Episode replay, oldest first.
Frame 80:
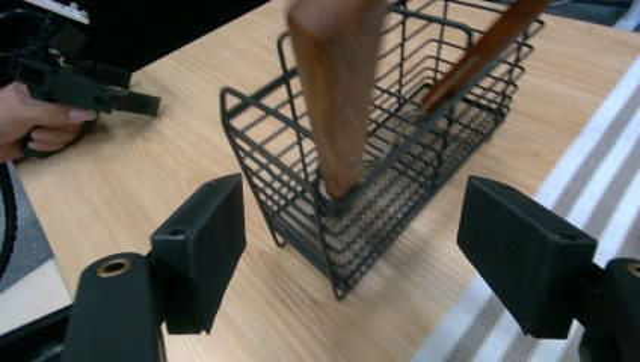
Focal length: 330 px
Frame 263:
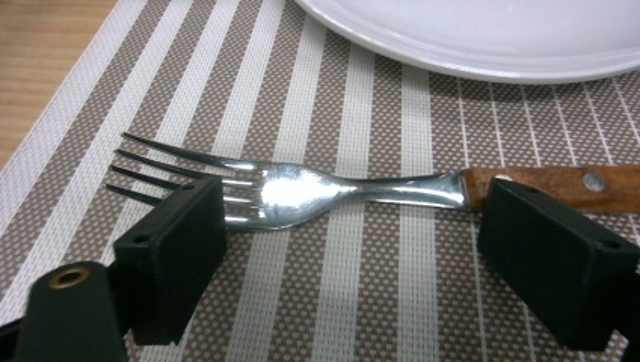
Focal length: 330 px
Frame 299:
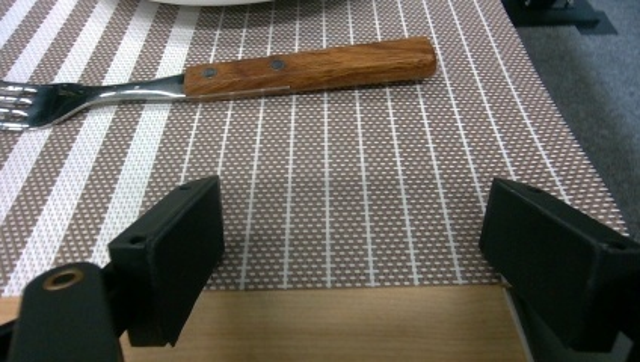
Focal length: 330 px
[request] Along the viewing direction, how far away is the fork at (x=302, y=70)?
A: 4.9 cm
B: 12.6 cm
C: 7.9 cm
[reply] B
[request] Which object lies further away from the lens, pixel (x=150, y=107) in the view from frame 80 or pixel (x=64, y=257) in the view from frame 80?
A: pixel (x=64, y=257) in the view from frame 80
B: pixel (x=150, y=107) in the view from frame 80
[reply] B
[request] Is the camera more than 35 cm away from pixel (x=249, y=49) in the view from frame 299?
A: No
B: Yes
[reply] A
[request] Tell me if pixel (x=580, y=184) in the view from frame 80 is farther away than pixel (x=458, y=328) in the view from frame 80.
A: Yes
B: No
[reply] A
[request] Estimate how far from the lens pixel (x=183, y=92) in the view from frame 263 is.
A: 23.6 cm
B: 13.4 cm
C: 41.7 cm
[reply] B
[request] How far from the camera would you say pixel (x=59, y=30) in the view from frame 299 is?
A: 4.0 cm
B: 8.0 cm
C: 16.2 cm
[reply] C
